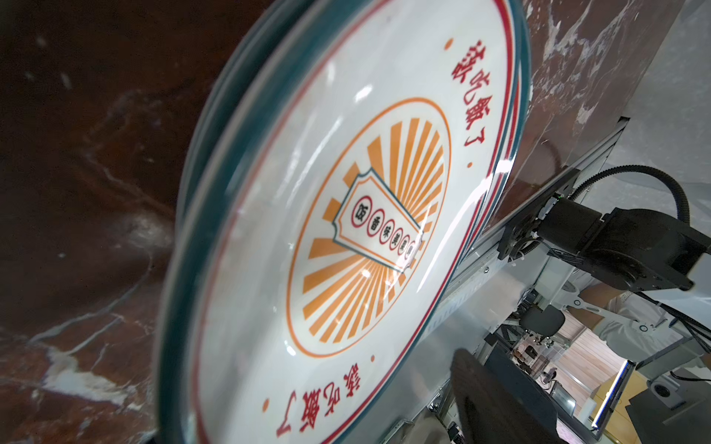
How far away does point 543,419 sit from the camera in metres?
1.403

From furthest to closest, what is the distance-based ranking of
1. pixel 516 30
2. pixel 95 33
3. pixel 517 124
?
pixel 517 124, pixel 516 30, pixel 95 33

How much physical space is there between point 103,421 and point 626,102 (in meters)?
0.704

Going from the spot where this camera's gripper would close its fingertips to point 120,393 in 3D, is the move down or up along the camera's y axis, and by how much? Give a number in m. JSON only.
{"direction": "down", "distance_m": 0.022}

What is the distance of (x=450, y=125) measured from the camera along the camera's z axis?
0.390 ft

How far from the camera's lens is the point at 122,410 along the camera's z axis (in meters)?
0.116

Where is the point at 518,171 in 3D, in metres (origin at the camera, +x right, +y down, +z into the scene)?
(0.181, -0.051, 0.274)

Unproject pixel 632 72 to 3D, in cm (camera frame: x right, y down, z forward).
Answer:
(39.9, -19.9, 35.7)

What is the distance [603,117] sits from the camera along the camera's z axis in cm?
37.6

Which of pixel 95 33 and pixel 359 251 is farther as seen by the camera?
pixel 359 251

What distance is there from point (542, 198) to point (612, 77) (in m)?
0.158

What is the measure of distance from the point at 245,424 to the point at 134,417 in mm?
84

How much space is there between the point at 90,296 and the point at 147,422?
8.5 cm

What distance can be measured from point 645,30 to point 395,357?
1.539 ft

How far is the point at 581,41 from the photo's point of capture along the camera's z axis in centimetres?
21.9

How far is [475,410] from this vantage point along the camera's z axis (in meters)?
0.078

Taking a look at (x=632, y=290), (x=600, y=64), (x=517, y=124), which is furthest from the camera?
(x=632, y=290)

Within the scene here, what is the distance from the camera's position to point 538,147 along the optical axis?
276 mm

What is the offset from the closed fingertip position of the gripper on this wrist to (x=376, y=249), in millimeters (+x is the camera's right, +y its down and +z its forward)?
(12, -38, 30)

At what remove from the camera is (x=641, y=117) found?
480 millimetres

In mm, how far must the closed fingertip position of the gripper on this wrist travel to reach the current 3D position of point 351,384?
68

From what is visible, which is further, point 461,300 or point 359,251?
point 461,300

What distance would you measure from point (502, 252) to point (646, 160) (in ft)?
1.395

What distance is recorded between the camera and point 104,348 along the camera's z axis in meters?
0.099

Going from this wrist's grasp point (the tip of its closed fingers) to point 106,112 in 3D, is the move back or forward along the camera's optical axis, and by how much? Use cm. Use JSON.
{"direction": "back", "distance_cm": 2.5}

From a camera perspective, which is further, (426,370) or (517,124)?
(426,370)

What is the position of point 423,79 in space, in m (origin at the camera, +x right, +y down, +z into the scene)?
(0.025, -0.048, 0.090)
